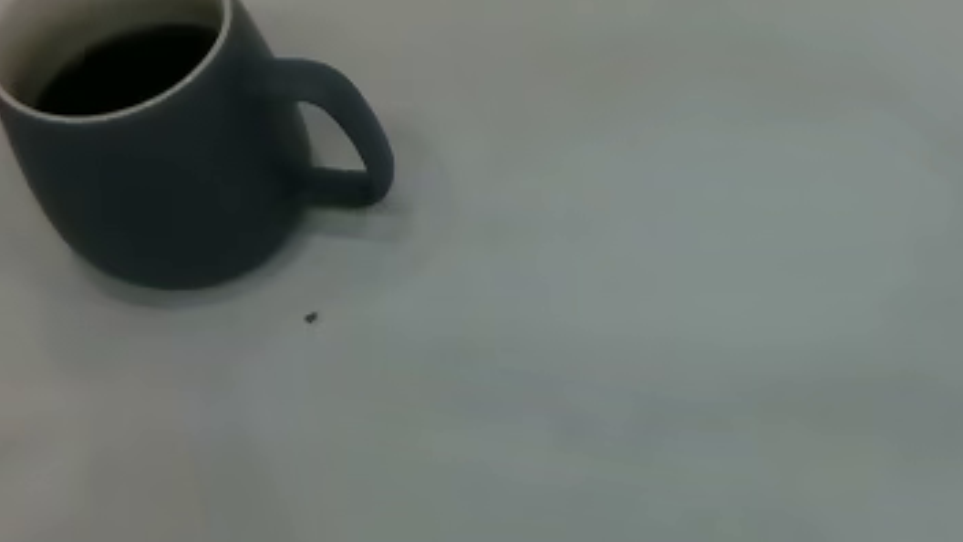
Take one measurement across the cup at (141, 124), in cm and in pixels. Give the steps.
Actual span ≈ 9.3 cm
Edge pixels: (31, 185), (271, 53)
Apparent span = √((271 − 31)² + (185 − 53)²) = 274 px
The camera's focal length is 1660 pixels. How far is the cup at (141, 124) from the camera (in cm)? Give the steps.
Depth = focal length × actual span / apparent span = 1660 × 9.3 / 274 = 56.3 cm
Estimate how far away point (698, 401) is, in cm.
57.3
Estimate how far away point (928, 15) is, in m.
0.66
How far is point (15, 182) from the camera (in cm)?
63.5
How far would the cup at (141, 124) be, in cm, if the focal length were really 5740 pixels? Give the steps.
Depth = focal length × actual span / apparent span = 5740 × 9.3 / 274 = 194.8 cm
